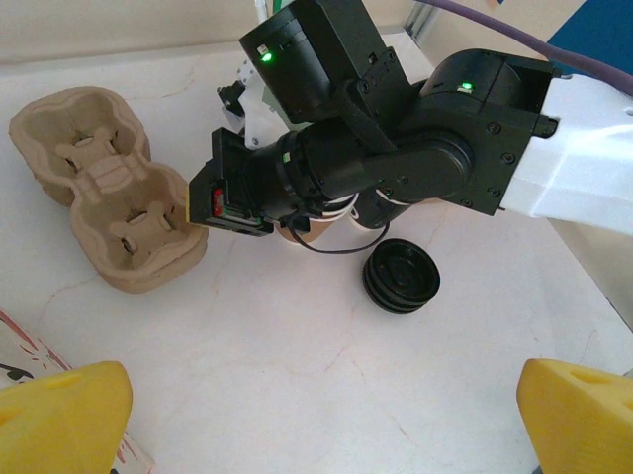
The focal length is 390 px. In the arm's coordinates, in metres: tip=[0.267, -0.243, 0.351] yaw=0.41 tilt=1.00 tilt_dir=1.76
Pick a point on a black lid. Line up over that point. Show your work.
Black lid: pixel (401, 276)
Where the gripper would land: (213, 434)
Gap right in the picture ≈ 0.201 m
Gap up in the picture ≈ 0.174 m
Picture right, in the arm's axes = (cos(yaw), sin(yaw)) = (cos(0.41), sin(0.41)) = (0.917, 0.399)
Picture up, in the arm's axes = (-sin(yaw), cos(yaw)) = (-0.399, 0.917)
Move = gap right × picture right + gap up × picture up = 0.201 × (0.917, 0.399) + 0.174 × (-0.399, 0.917) = (0.115, 0.240) m
Target = tip + move = (0.267, -0.243) + (0.115, 0.240) = (0.382, -0.003) m
Distance to move = √(0.115² + 0.240²) = 0.266 m
Lined up before moving (within 0.02 m)? 0.266 ≥ 0.02, so no
